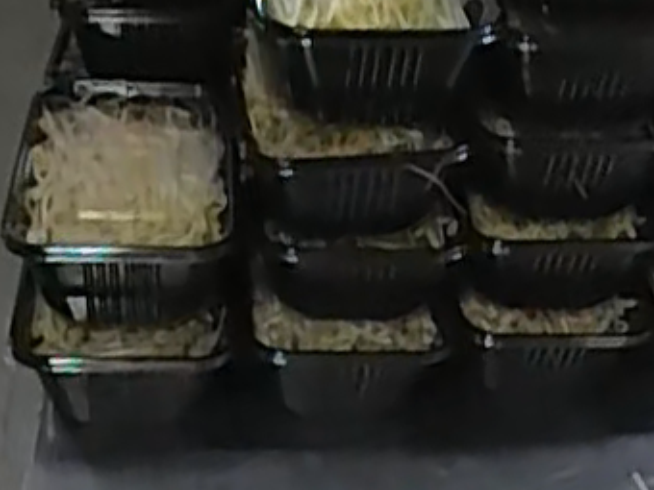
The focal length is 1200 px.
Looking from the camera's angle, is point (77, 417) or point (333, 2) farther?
point (77, 417)

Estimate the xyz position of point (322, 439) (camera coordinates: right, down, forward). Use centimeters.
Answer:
(-0.3, 11.3, 70.6)

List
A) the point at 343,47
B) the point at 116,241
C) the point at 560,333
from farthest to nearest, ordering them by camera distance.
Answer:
the point at 560,333 > the point at 116,241 > the point at 343,47

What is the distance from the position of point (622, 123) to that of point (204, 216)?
0.233 meters

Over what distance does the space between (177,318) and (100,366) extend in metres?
0.053

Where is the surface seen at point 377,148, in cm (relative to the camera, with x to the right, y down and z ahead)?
(2.6, -4.9, 61.4)

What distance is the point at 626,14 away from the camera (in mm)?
587

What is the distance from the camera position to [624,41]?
0.600 metres

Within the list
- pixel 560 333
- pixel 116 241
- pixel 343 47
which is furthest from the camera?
pixel 560 333

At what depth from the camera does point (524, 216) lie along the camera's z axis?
677 millimetres

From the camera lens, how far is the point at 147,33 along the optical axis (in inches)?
28.28

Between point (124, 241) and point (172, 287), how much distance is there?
0.040 meters

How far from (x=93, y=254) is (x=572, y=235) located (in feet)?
0.875

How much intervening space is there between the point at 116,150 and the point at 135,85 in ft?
0.233

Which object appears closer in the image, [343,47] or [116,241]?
[343,47]

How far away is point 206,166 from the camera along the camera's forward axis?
26.45 inches

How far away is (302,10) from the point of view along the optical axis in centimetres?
58.2

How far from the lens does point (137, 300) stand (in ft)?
2.183

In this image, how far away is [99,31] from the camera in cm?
72.6

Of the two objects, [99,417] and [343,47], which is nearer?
[343,47]

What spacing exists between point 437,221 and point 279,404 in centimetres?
14.5

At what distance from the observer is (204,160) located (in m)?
0.675

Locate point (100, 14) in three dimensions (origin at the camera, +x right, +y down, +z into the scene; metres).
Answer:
(-0.135, -0.138, 0.714)
